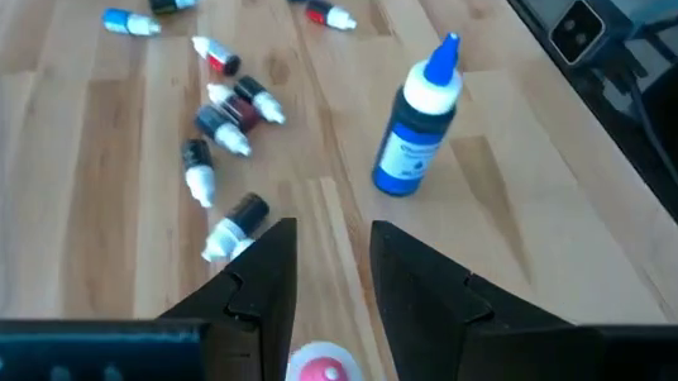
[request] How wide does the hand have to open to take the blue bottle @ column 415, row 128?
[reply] Approximately 32 mm.
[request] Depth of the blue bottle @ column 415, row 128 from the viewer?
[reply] 226 mm, roughly.
